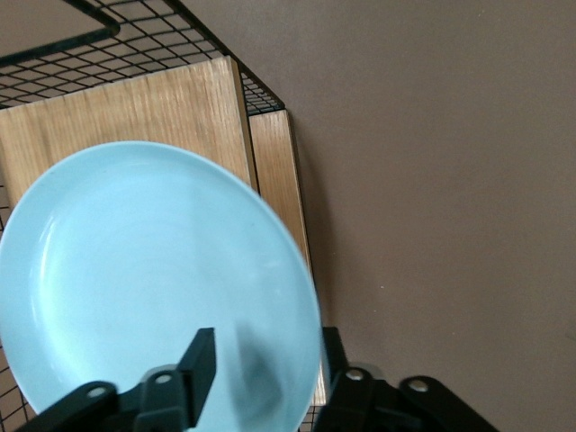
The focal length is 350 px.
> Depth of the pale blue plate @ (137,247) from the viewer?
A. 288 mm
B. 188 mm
B
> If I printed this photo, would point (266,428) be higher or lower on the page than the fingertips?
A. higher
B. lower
B
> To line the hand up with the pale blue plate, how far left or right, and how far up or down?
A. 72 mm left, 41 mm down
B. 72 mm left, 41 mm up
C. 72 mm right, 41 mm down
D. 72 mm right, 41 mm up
B
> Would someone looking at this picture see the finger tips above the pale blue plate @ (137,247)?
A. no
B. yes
A
